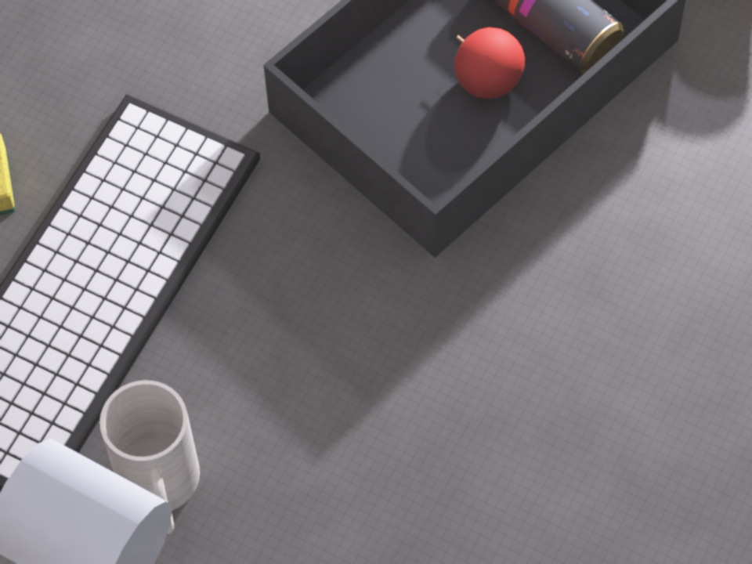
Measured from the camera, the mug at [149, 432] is 1.79 metres away.
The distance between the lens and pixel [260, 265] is 1.87 metres.
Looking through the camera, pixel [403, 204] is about 1.85 metres away.
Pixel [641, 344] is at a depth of 1.84 metres.
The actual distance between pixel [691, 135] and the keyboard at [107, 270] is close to 0.50 metres.
